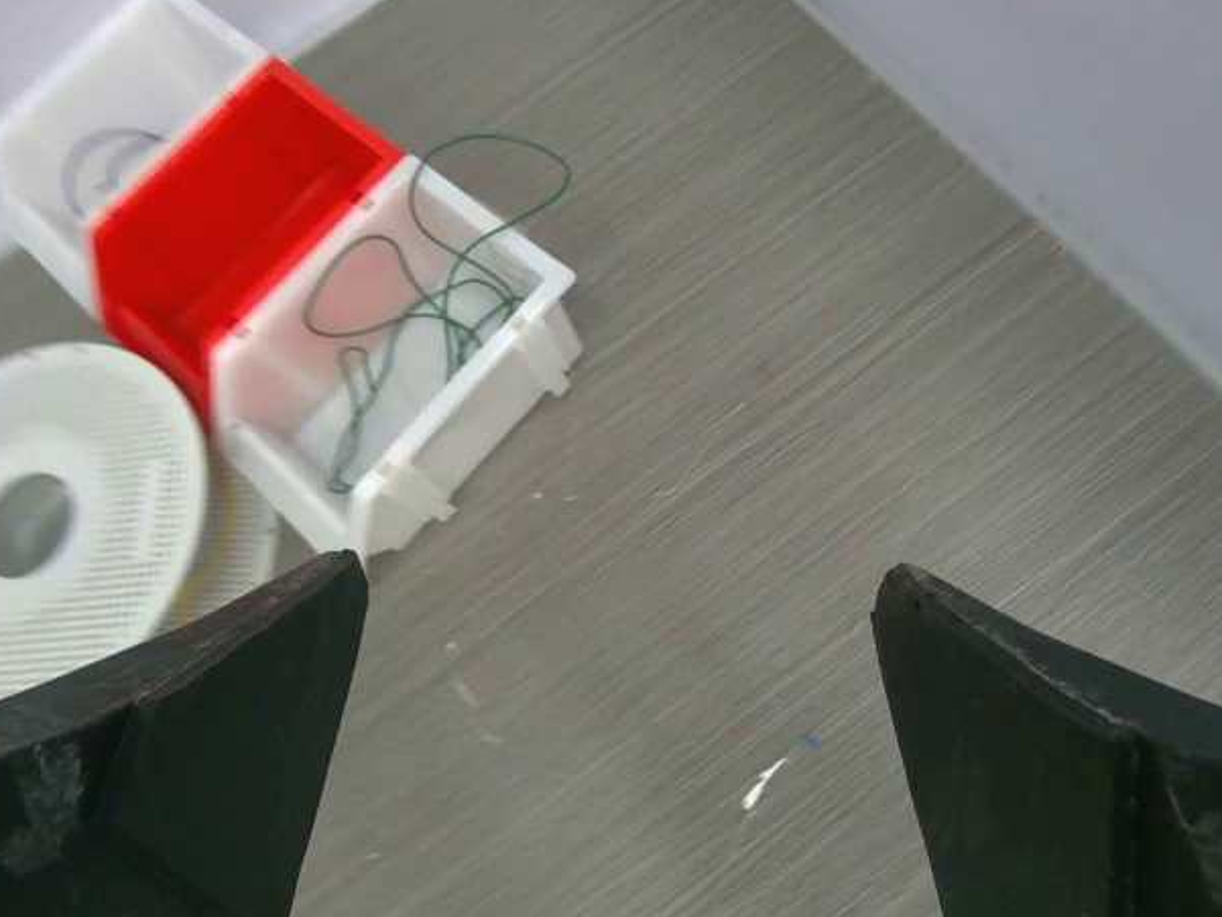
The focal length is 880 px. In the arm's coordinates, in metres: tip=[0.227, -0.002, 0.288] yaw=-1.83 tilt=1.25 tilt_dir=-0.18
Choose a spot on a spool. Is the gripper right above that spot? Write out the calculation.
Spool: pixel (29, 527)
Going straight down, the gripper lands at: (762, 725)
Error right in the image ≈ -0.363 m
Error up in the image ≈ 0.099 m
Image right, in the arm's axes = (cos(yaw), sin(yaw)) = (cos(-1.83), sin(-1.83)) = (-0.256, -0.967)
Image up, in the arm's axes = (-sin(yaw), cos(yaw)) = (0.967, -0.256)
Move = error right * image right + error up * image up = -0.363 * (-0.256, -0.967) + 0.099 * (0.967, -0.256) = (0.189, 0.326) m
New position = tip + move = (0.227, -0.002) + (0.189, 0.326) = (0.416, 0.324) m
Distance to move = sqrt(0.189^2 + 0.326^2) = 0.377 m
Lined up (within 0.02 m)? 0.377 >= 0.02, so no
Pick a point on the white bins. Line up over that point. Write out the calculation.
White bins: pixel (462, 415)
Going straight down, the gripper lands at: (762, 725)
Error right in the image ≈ -0.128 m
Error up in the image ≈ 0.138 m
Image right, in the arm's axes = (cos(yaw), sin(yaw)) = (cos(-1.83), sin(-1.83)) = (-0.256, -0.967)
Image up, in the arm's axes = (-sin(yaw), cos(yaw)) = (0.967, -0.256)
Move = error right * image right + error up * image up = -0.128 * (-0.256, -0.967) + 0.138 * (0.967, -0.256) = (0.166, 0.088) m
New position = tip + move = (0.227, -0.002) + (0.166, 0.088) = (0.393, 0.086) m
Distance to move = sqrt(0.166^2 + 0.088^2) = 0.188 m
Lined up before the move (within 0.02 m)? 0.188 >= 0.02, so no
